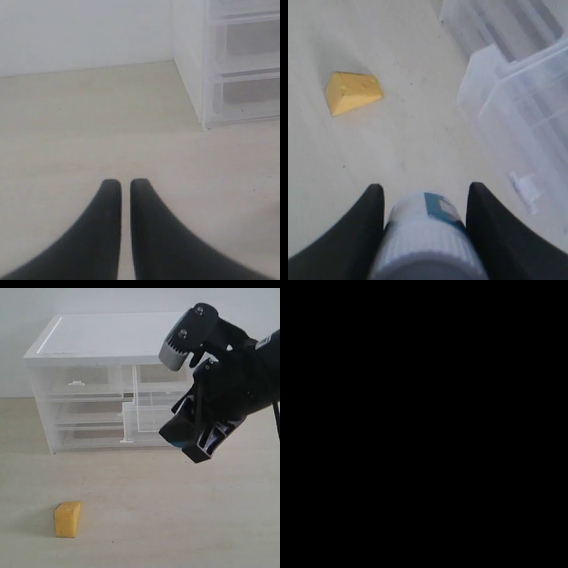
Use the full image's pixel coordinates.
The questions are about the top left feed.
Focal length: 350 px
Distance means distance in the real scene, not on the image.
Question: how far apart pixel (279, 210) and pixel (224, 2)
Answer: Roughly 22.8 centimeters.

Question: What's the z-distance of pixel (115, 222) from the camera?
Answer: Roughly 9.1 centimeters.

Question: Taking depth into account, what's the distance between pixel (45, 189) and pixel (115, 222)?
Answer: Roughly 32.8 centimeters.

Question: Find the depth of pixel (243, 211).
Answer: Roughly 35.8 centimeters.

